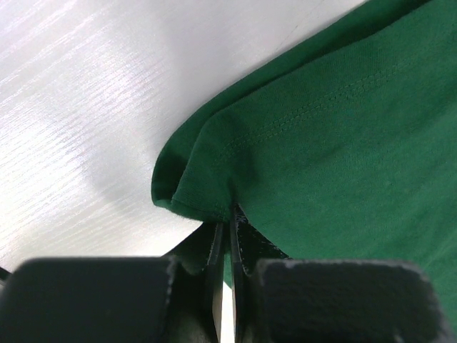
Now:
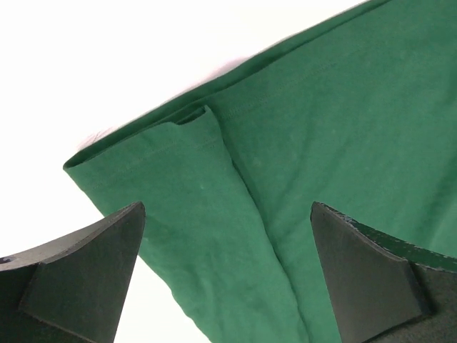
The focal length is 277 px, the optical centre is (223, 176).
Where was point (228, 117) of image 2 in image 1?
out of view
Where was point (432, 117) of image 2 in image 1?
out of view
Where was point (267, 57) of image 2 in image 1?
out of view
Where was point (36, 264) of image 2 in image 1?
on the gripper
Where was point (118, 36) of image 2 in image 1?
out of view
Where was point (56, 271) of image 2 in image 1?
on the gripper
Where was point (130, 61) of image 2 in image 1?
out of view
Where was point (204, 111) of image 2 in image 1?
out of view
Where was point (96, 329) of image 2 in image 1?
on the gripper
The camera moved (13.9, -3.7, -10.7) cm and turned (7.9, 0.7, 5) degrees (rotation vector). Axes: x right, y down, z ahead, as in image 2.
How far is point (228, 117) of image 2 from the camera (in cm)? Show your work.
Match in image 1: out of view, so can't triangulate
Depth by eye ≈ 21.1 cm
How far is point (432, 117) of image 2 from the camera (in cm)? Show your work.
Match in image 1: out of view, so can't triangulate
Depth by eye ≈ 23.0 cm
